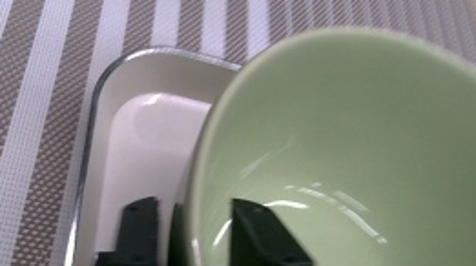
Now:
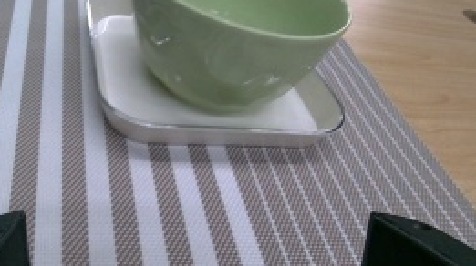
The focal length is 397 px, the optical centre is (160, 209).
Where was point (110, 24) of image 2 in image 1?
[142, 114]
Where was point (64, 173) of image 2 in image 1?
out of view
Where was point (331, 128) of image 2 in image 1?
out of view
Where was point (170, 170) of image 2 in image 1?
out of view
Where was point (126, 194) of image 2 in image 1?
out of view
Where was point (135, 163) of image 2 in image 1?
out of view
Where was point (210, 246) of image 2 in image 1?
out of view
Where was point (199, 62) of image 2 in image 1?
out of view
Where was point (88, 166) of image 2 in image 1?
out of view
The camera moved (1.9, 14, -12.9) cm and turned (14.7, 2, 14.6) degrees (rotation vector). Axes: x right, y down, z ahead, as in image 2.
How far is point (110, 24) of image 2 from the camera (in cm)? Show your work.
In image 1: (142, 114)
Lens distortion: small
Without the rotation = (142, 114) rotated by (-14.7, -2, -14.6) degrees = (119, 226)
Shift in y = 226 - 24 = 202 px
Pixels from centre = 226 - 209 = 17 px
Depth = (focal length * move down - pixels from centre * move ahead) / shift = (397 * 14 - 17 * (-12.9)) / 202 = (5558 - (-219.3)) / 202 = 5777.3 / 202 = 28.6 cm
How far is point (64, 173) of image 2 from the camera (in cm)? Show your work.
In image 1: out of view, so can't triangulate
Depth by eye ~ 19.2 cm
